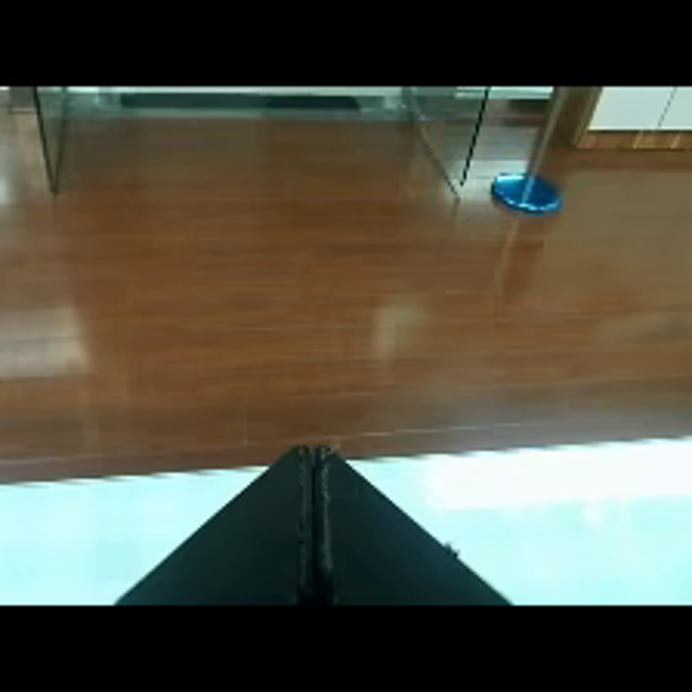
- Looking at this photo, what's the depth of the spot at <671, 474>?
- 27.1 in
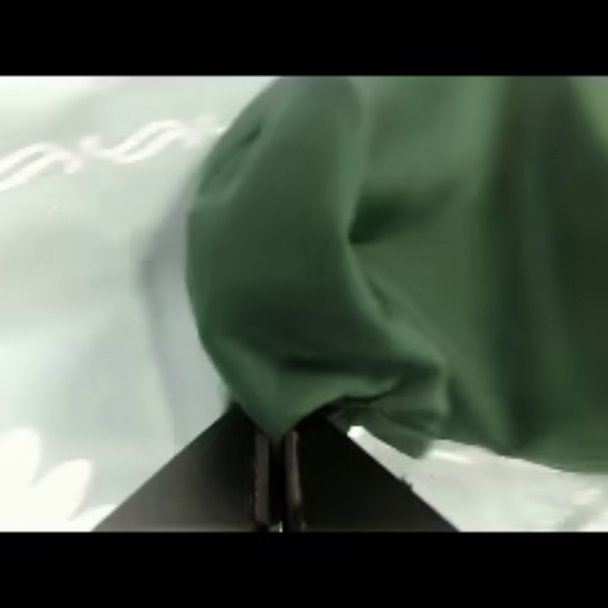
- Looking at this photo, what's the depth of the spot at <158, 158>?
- 7.0 in
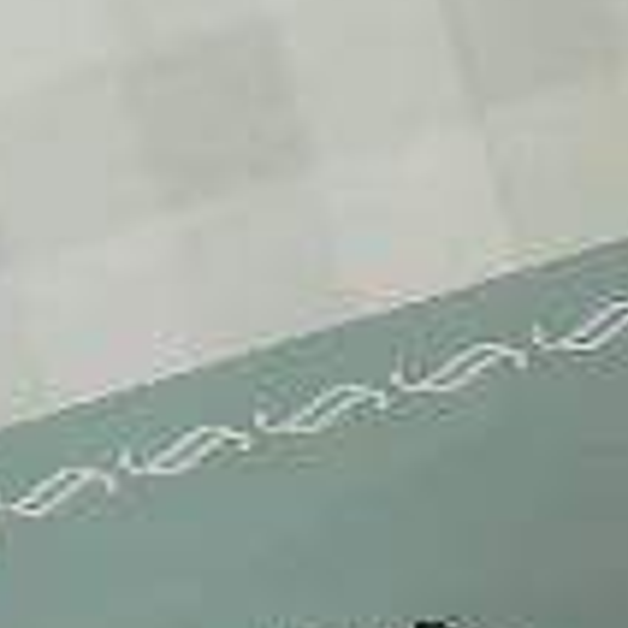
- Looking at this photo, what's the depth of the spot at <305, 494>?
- 13.5 in
